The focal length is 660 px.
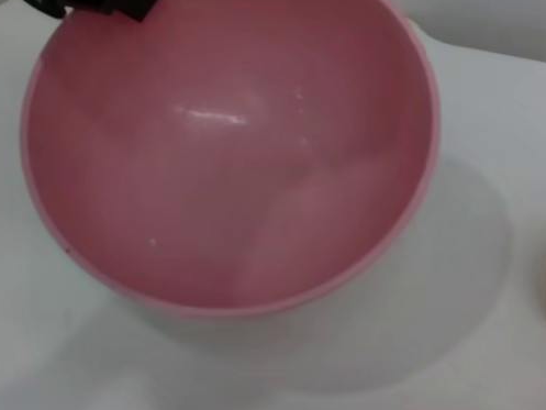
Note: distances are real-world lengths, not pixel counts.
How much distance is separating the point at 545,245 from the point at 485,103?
114 mm

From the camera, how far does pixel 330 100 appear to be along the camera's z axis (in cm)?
32.7

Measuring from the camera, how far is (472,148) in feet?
1.220

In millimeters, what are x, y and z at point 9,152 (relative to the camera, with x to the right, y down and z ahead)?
(-180, -36, 455)

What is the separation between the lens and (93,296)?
347mm

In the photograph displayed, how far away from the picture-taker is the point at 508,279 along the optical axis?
1.006 ft

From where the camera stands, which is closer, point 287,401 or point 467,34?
point 287,401

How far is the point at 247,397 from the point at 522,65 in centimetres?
26.9

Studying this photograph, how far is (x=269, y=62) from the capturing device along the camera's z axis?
33.2cm

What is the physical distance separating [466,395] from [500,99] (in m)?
0.196

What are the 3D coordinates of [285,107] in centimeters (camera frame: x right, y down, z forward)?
(0.6, -5.0, 34.0)

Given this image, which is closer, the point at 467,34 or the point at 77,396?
the point at 77,396

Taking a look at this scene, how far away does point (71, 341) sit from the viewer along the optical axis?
32.8 centimetres

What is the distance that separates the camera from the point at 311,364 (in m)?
0.294

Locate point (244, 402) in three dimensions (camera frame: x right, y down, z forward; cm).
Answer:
(-1.2, 8.6, 28.7)

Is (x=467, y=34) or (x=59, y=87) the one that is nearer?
(x=59, y=87)

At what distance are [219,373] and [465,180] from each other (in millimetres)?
164

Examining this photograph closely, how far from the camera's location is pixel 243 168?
34.1 centimetres

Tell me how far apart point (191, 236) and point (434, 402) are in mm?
133

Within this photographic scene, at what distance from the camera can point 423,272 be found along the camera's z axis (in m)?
0.318

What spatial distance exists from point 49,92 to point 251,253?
0.377 ft
